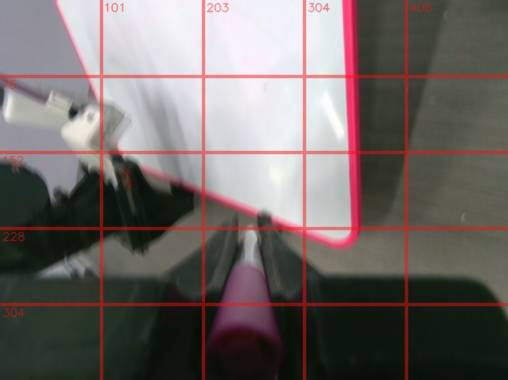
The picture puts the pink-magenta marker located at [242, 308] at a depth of 6.8 cm.
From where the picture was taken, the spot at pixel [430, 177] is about 23.6 cm away.
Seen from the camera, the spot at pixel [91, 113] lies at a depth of 26.5 cm.
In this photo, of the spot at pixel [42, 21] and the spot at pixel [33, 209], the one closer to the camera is the spot at pixel [33, 209].
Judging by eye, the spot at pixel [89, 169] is 30.3 cm from the camera.
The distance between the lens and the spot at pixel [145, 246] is 32.9 cm.
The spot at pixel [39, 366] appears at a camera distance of 3.1 cm.
